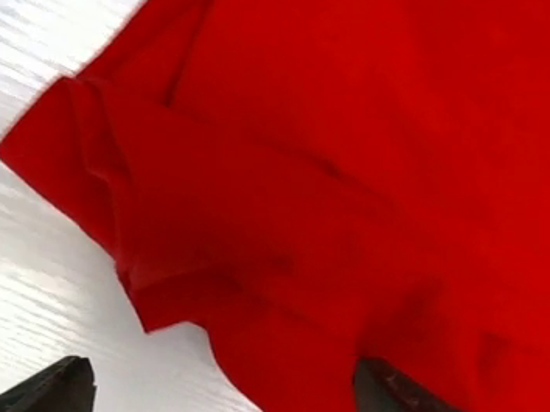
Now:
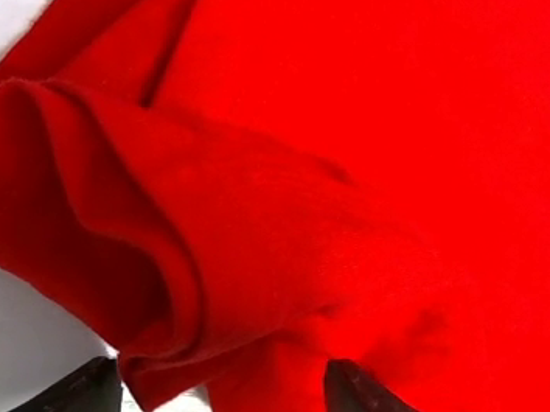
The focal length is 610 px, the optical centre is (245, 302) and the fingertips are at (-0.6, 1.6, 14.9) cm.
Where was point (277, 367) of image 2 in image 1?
[267, 332]
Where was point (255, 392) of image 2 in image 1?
[248, 351]
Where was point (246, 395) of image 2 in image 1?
[240, 352]
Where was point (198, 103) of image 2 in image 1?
[206, 100]
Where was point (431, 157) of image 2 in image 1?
[426, 165]
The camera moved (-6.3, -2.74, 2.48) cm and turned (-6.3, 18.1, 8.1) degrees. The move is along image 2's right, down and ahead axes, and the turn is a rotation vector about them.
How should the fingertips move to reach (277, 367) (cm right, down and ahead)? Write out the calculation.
In image 1: (267, 332)
Lens distortion: small
Corrected for the turn = (267, 332) rotated by (6.3, -18.1, -8.1) degrees = (69, 275)
Parallax in x = 69 − 277 = -208 px
Pixels from centre = 69 − 245 = -176 px
Depth = (focal length × move right − pixels from centre × move ahead) ÷ parallax = (610 × (-6.3) − (-176) × 2.48) ÷ (-208) = (-3843 − (-436.48)) ÷ (-208) = -3406.52 ÷ (-208) = 16.4 cm
Right of the camera = (x − centre x) × depth ÷ focal length = (277 − 245) × 16.4 ÷ 610 = 0.9 cm
Down from the camera = (y − centre y) × depth ÷ focal length = (367 − 302) × 16.4 ÷ 610 = 1.7 cm
Offset = (right, down, depth) − fingertips = (0.9, 1.7, 16.4) − (-0.6, 1.6, 14.9) = (1.5, 0.1, 1.5) cm
Between the fingers? maybe
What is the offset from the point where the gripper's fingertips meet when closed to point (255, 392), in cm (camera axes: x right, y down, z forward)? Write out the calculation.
In image 1: (248, 351)
Lens distortion: small
Corrected for the turn = (248, 351) rotated by (6.3, -18.1, -8.1) degrees = (52, 297)
Parallax in x = 52 − 255 = -203 px
Pixels from centre = 52 − 245 = -193 px
Depth = (focal length × move right − pixels from centre × move ahead) ÷ parallax = (610 × (-6.3) − (-193) × 2.48) ÷ (-203) = (-3843 − (-478.64)) ÷ (-203) = -3364.36 ÷ (-203) = 16.6 cm
Right of the camera = (x − centre x) × depth ÷ focal length = (255 − 245) × 16.6 ÷ 610 = 0.3 cm
Down from the camera = (y − centre y) × depth ÷ focal length = (392 − 302) × 16.6 ÷ 610 = 2.4 cm
Offset = (right, down, depth) − fingertips = (0.3, 2.4, 16.6) − (-0.6, 1.6, 14.9) = (0.9, 0.8, 1.7) cm
Between the fingers? no
